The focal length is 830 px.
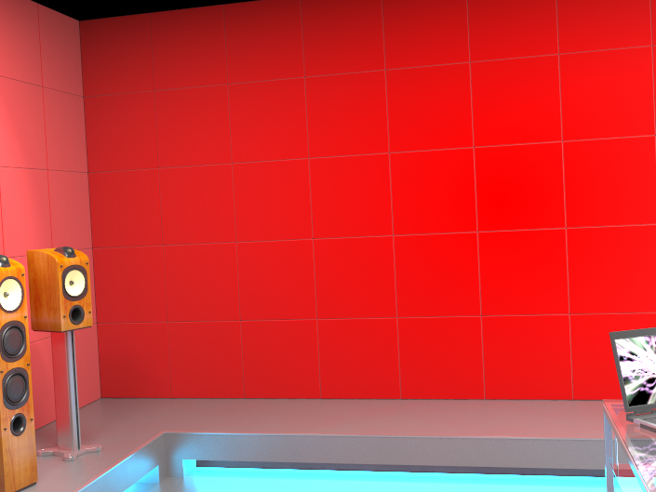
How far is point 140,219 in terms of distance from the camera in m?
5.34

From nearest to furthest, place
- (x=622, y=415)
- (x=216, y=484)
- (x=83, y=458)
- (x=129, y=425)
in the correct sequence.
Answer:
(x=622, y=415) < (x=83, y=458) < (x=216, y=484) < (x=129, y=425)

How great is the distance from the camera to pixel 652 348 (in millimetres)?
2785

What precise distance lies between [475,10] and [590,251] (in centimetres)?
155

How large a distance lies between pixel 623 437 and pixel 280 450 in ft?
7.34

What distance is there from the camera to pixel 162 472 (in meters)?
4.47

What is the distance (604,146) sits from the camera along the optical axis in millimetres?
4738

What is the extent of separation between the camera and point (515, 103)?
4826mm

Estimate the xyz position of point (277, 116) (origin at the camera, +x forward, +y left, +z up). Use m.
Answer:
(5.12, 0.31, 0.80)

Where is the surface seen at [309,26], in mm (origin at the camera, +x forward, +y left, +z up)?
(5045, 115, 1347)

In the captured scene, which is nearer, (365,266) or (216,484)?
(216,484)

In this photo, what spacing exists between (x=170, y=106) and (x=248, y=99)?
0.52 m

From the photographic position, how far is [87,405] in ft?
17.3

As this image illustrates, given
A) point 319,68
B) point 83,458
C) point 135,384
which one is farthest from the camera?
point 135,384

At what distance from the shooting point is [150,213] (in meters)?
5.32

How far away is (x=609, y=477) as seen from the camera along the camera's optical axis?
3007 millimetres

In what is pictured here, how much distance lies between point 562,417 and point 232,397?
6.67 ft

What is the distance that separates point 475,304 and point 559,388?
676 mm

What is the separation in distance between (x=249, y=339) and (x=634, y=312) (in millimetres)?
2295

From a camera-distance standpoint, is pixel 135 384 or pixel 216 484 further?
pixel 135 384

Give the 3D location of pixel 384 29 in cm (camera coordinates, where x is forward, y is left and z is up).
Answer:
(495, -34, 130)

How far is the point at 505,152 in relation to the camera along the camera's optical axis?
4.85m

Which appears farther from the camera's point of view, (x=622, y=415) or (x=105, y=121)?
(x=105, y=121)
